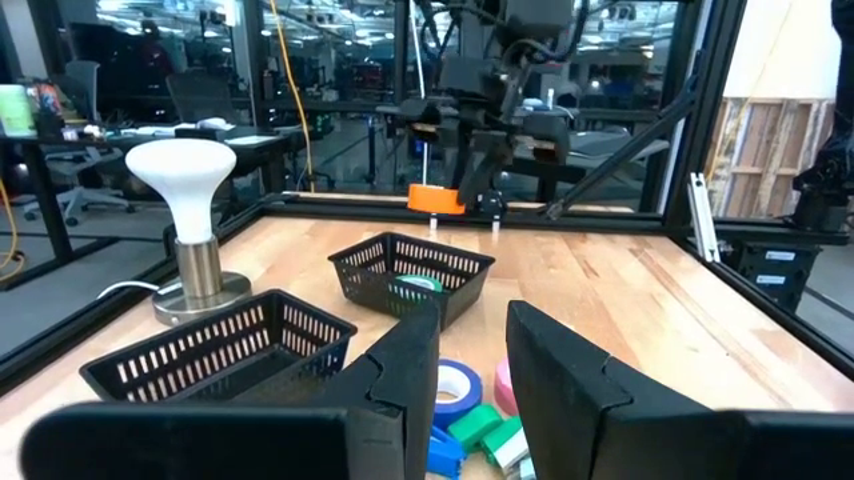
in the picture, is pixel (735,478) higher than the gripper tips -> No.
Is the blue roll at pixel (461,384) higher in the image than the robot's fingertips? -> No.
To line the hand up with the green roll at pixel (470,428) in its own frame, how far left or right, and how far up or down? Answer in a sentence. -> The sideways and vertical offset from the gripper's axis to the green roll at pixel (470,428) is 17 mm right and 164 mm down.
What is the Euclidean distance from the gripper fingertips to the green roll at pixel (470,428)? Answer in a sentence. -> Measured at the fingertips, my distance to the green roll at pixel (470,428) is 216 mm.
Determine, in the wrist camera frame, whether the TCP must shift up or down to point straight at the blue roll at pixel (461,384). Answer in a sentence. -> In image space, the end effector points at the blue roll at pixel (461,384) after moving down.
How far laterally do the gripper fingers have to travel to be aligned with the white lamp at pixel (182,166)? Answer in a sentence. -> The arm's lateral step to align the jaws with the white lamp at pixel (182,166) is 241 mm left.
